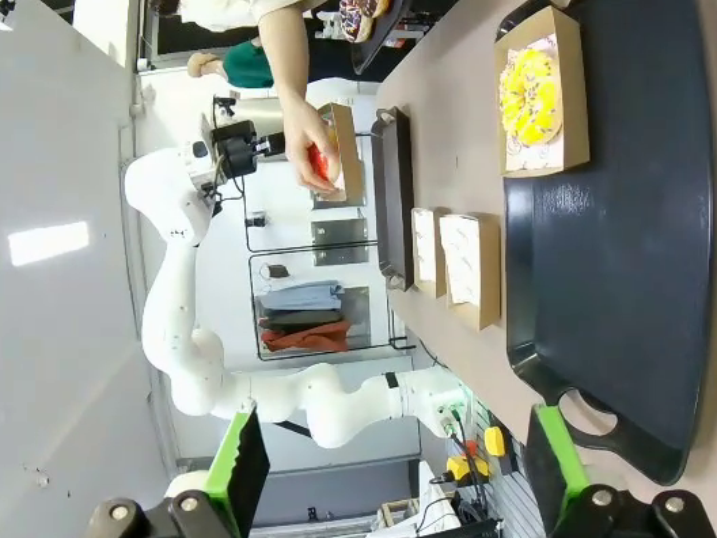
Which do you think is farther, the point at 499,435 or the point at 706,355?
the point at 499,435

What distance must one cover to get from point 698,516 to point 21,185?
306.9 cm

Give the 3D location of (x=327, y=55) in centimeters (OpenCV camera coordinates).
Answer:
(-20.2, -132.5, 286.5)

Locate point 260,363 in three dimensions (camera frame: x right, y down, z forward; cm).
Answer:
(-92.2, 87.2, 447.6)

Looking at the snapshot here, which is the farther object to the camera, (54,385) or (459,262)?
(54,385)

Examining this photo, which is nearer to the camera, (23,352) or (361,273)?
(23,352)

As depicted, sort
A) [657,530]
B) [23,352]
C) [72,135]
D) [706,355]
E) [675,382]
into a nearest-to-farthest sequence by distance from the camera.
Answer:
1. [657,530]
2. [706,355]
3. [675,382]
4. [23,352]
5. [72,135]

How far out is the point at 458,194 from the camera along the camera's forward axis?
2.344ft

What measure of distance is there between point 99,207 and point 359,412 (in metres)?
3.225

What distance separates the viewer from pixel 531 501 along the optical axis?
32.35 inches

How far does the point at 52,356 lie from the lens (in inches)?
101.54

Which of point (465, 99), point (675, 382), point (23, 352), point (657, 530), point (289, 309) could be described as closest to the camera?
point (657, 530)

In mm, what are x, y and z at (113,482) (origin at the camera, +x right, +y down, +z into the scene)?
(-1837, 1556, 3104)

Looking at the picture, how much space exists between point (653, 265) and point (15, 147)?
2993 millimetres

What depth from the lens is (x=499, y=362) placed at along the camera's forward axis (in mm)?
614

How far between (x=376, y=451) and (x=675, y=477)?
4.615 metres

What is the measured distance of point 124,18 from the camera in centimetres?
354.4

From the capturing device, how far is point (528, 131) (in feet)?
1.377

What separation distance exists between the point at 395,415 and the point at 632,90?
983 millimetres

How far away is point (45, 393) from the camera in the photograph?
2432mm

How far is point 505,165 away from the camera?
48.2 cm

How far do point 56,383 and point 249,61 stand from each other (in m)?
2.277

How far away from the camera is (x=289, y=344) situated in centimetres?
433.2
